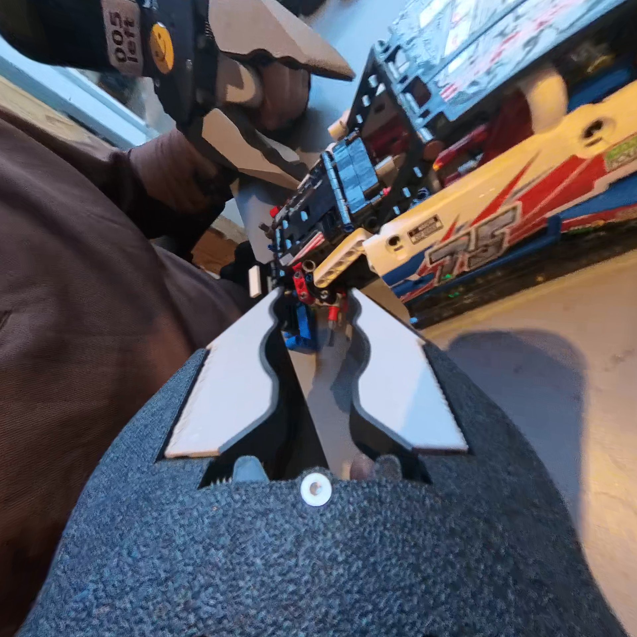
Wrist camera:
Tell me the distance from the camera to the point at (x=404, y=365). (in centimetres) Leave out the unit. 8.7
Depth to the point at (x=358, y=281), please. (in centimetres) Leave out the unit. 16.1
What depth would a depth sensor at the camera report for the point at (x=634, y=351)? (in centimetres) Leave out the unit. 9.4
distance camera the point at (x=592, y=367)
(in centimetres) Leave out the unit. 9.9
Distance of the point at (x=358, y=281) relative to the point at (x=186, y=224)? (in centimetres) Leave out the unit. 35.4
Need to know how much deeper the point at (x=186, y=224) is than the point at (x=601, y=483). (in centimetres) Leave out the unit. 31.7
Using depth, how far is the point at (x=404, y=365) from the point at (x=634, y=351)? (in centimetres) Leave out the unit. 8.3
